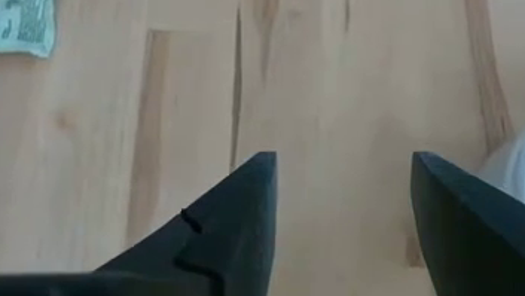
[INFO] the small pale green paper sachet @ (20, 23) left or right of hand: left
[INFO] fingertips to the small pale green paper sachet @ (20, 23) along approach axis (meters): 0.132
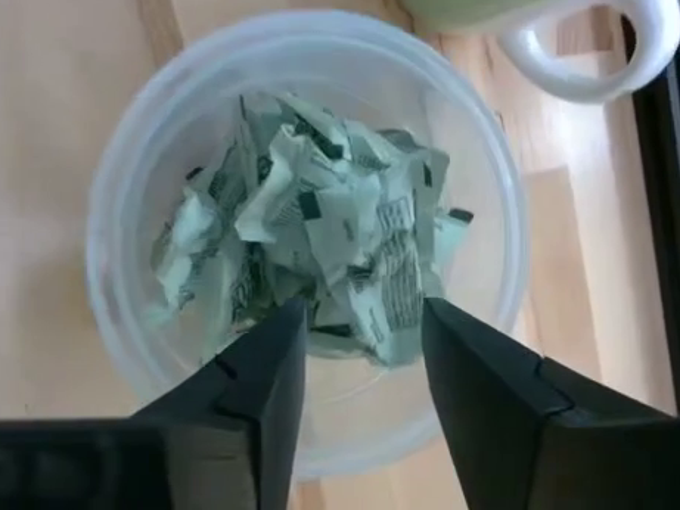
[INFO] the cup @ (503, 8) left or right of hand: right
[INFO] fingertips to the cup @ (503, 8) along approach axis (meters): 0.085
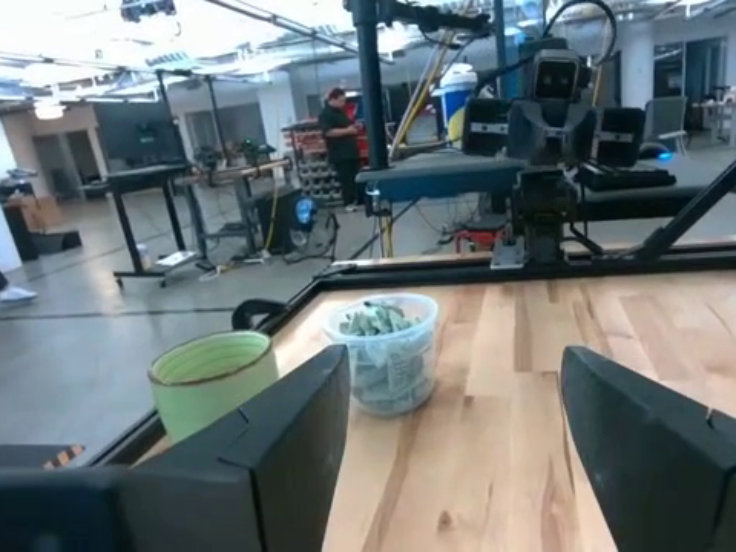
[INFO] the green mug left or right of hand: left
[INFO] fingertips to the green mug along approach axis (meters): 0.208
